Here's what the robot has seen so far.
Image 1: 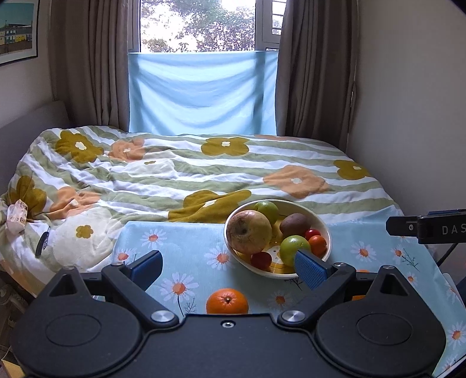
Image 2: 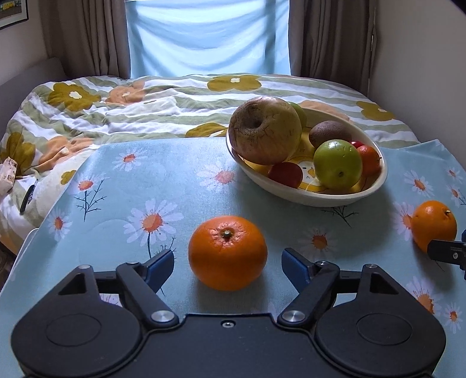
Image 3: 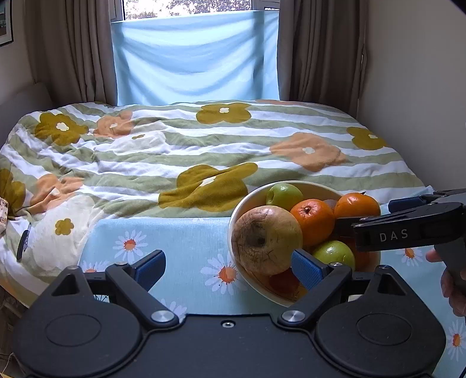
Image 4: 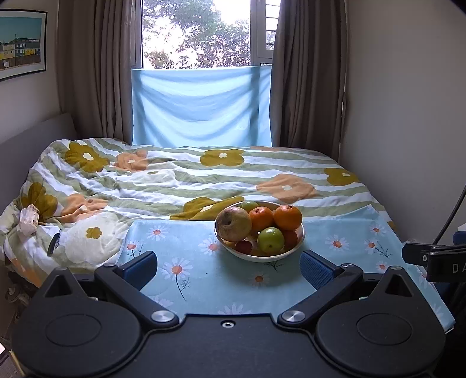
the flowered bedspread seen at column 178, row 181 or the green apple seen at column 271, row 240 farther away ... The flowered bedspread
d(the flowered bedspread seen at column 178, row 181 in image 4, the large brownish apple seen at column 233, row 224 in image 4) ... 752 mm
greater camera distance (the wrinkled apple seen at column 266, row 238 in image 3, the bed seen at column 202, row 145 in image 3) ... The bed
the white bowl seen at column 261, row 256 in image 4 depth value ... 392 mm
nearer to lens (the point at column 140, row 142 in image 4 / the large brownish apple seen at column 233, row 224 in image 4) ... The large brownish apple seen at column 233, row 224 in image 4
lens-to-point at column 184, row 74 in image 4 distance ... 1504 mm
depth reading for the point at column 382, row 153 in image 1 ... 1067 mm
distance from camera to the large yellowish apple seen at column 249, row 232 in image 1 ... 328 mm
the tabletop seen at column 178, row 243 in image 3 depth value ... 286 mm
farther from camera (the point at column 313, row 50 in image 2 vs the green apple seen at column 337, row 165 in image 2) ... The point at column 313, row 50 in image 2
